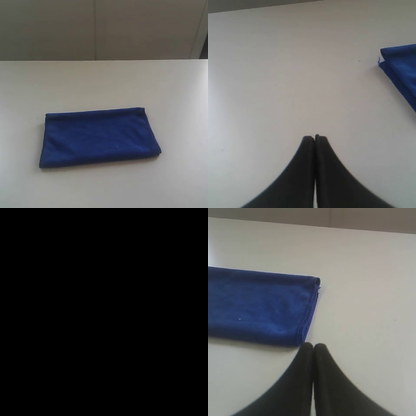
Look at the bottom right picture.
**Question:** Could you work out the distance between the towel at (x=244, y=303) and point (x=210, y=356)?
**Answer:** About 4.3 in.

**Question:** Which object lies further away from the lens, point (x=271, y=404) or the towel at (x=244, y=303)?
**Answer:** The towel at (x=244, y=303).

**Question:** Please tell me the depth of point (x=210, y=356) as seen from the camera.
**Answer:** About 12.3 in.

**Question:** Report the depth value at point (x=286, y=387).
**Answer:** About 2.9 in.

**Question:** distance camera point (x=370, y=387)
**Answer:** About 10.4 in.

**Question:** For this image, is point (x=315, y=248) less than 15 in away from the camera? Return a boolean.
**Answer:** False

